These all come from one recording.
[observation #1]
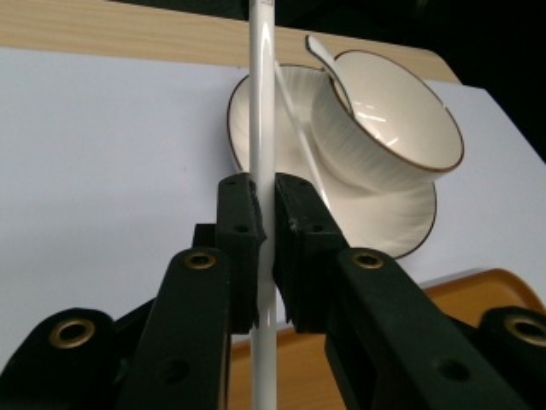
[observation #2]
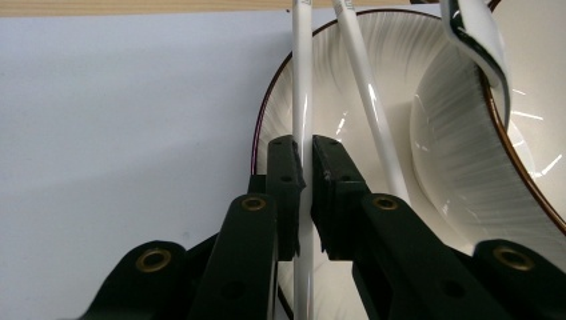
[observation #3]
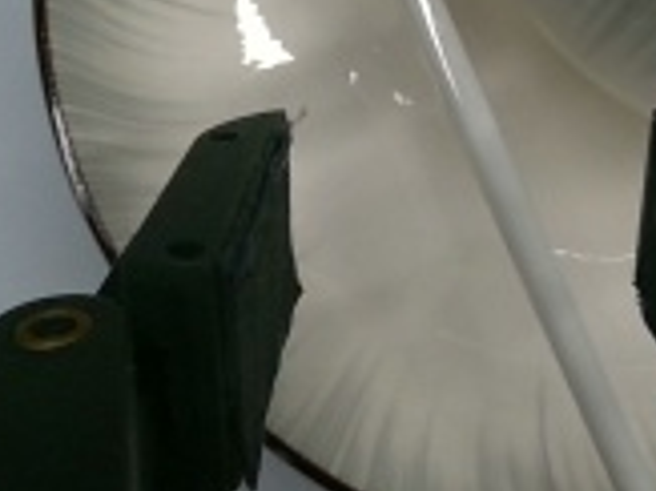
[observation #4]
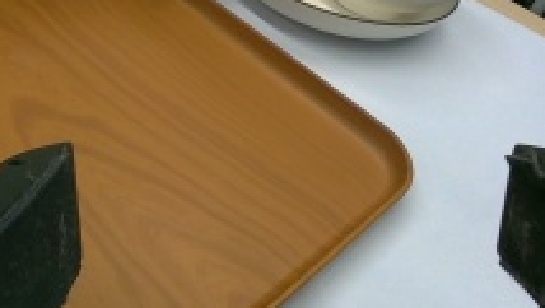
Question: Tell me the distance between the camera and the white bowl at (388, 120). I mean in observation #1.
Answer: Maybe 12.3 inches.

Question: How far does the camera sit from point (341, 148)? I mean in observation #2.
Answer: Estimated at 3.7 inches.

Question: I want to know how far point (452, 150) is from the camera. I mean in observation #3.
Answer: 5.9 inches from the camera.

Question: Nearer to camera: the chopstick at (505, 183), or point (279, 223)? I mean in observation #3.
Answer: Point (279, 223), by the look of it.

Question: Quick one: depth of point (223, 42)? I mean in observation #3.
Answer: Roughly 5.8 inches.

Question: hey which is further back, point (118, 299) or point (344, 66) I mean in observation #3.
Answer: Point (344, 66) is the more distant one.

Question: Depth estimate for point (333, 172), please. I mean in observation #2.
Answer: Around 3.1 inches.

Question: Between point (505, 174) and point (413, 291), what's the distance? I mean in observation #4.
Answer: My estimate is 4.5 inches.

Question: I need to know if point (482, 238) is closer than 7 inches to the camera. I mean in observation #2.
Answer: yes

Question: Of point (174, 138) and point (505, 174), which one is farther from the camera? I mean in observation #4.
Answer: Point (505, 174), it's more distant.

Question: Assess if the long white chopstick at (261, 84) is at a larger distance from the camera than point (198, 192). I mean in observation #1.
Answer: no

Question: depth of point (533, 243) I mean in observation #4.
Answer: Roughly 3.6 inches.

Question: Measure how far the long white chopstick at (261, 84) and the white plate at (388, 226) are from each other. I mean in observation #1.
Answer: Estimated: 8.6 inches.

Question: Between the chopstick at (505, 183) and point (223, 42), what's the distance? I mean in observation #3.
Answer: ~2.1 inches

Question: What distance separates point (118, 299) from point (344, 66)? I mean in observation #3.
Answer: 3.4 inches

